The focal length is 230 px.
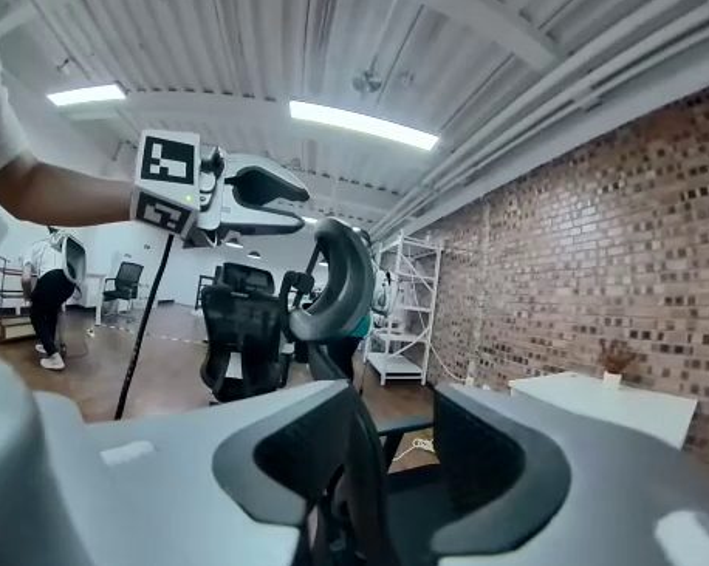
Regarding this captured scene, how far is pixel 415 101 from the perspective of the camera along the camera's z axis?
5.914 ft

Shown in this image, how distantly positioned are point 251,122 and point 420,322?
3510 millimetres

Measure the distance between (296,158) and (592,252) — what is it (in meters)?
3.83

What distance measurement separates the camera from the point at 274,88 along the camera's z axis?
1.92 meters

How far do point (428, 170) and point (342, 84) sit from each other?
1.59m

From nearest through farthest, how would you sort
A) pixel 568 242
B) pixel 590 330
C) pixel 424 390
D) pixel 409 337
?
1. pixel 590 330
2. pixel 568 242
3. pixel 424 390
4. pixel 409 337

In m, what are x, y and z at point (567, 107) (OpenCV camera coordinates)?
(1.398, -1.203, 0.925)

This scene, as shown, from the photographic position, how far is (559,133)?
120.3 cm

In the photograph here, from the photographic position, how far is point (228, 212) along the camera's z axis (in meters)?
0.24

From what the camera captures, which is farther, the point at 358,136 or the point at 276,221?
the point at 358,136

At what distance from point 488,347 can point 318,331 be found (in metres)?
2.10

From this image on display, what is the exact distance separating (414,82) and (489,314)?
7.356 ft

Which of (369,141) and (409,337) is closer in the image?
(369,141)

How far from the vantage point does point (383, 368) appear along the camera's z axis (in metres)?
2.89

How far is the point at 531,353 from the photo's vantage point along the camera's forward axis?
55.51 inches

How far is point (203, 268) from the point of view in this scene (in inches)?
187.70

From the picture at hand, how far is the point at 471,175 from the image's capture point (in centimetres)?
245.4

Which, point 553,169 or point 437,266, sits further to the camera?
point 437,266

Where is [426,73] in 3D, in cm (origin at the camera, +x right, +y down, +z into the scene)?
(53.2, -175.3, 145.5)

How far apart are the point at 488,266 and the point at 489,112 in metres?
1.54

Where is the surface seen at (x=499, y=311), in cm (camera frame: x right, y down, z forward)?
(127.7, 27.4, 182.8)

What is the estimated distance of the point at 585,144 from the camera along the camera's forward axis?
991 millimetres

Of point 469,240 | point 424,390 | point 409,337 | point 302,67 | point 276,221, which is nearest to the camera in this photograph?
point 276,221
